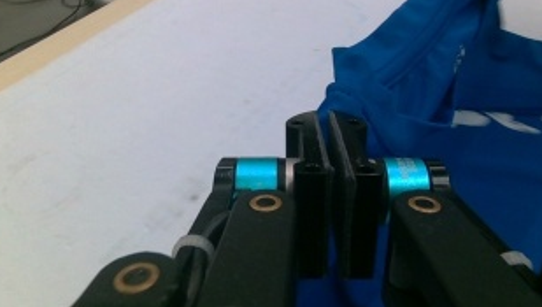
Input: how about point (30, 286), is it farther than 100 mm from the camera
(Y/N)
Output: Y.
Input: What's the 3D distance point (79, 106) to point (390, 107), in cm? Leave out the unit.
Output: 23.5
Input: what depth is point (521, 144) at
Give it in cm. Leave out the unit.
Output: 21.9
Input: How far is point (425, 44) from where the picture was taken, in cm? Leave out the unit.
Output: 17.3
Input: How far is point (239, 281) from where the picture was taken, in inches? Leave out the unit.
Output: 2.2
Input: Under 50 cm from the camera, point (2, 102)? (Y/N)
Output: Y.
